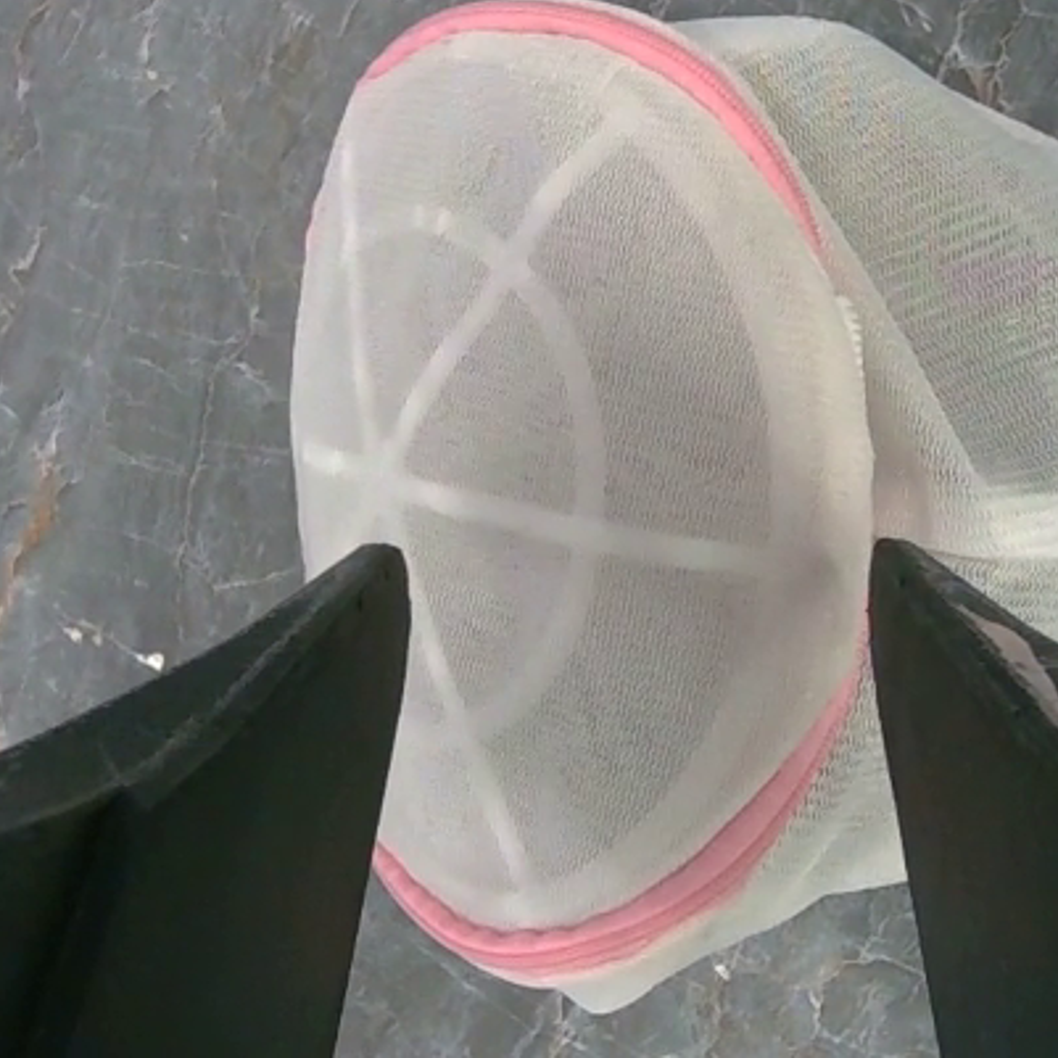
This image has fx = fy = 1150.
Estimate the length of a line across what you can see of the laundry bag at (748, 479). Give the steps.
Real size ≈ 15.1 cm
Edges: (706, 953), (790, 20)
Apparent size = sqrt((790 - 706)^2 + (953 - 20)^2) = 937 px
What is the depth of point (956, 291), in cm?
17.9
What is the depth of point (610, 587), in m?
0.17
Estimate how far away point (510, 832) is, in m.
0.18
